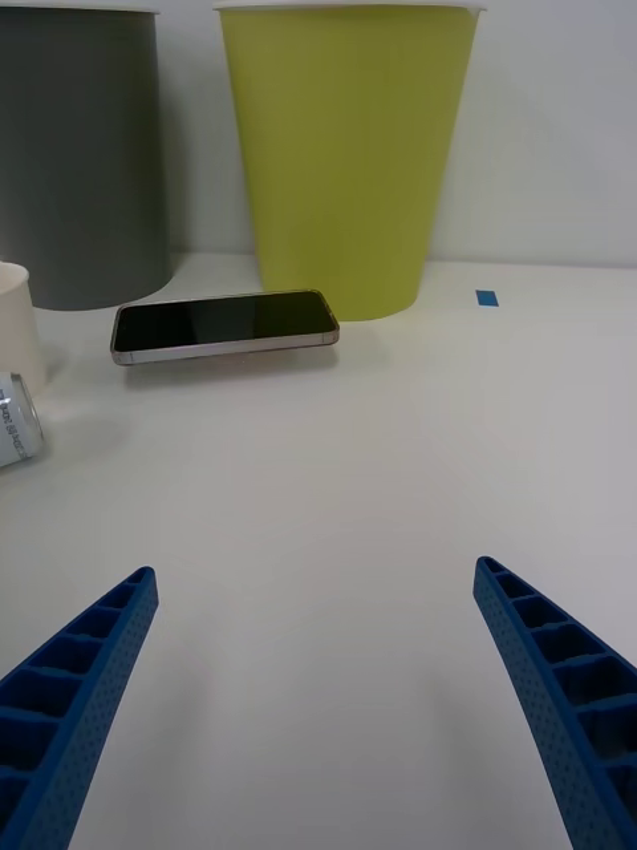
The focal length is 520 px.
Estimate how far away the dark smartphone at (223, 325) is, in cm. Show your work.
Physical size ≈ 16.1 cm
Edge pixels: (111, 338), (332, 314)
Size in pixels = √((332 − 111)² + (338 − 314)²) = 222 px
Distance = focal length × physical size ÷ size in pixels = 520 × 16.1 ÷ 222 = 37.7 cm
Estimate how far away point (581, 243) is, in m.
0.58
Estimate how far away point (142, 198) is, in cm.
47.0
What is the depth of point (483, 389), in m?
0.38
